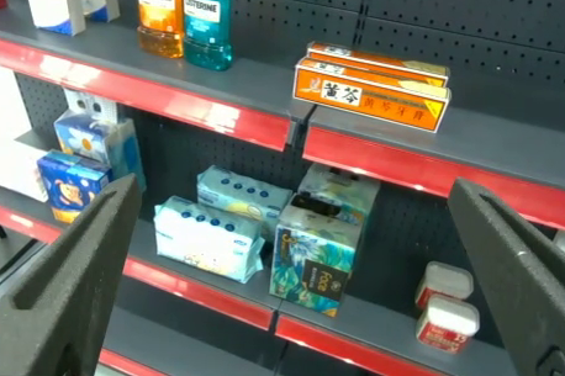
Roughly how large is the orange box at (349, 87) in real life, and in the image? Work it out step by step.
Real size: about 18.3 cm
Edges: (297, 74), (444, 111)
Size in the image = sqrt((444 - 297)^2 + (111 - 74)^2) = 152 px
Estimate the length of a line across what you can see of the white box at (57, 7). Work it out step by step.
Real size: about 7.7 cm
Edges: (30, 7), (82, 7)
Size in the image = 82 - 30 = 52 px
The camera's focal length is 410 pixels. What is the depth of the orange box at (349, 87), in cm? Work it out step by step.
Distance = focal length * real size / size in the image = 410 * 18.3 / 152 = 49.4 cm
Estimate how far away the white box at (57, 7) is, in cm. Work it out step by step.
Distance = focal length * real size / size in the image = 410 * 7.7 / 52 = 60.7 cm
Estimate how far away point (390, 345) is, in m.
0.705
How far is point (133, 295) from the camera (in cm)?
112.2
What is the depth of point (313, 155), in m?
0.485
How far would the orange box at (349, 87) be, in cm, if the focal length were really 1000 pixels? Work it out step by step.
Distance = focal length * real size / size in the image = 1000 * 18.3 / 152 = 120.4 cm
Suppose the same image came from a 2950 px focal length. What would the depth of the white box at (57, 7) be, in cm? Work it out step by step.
Distance = focal length * real size / size in the image = 2950 * 7.7 / 52 = 436.8 cm
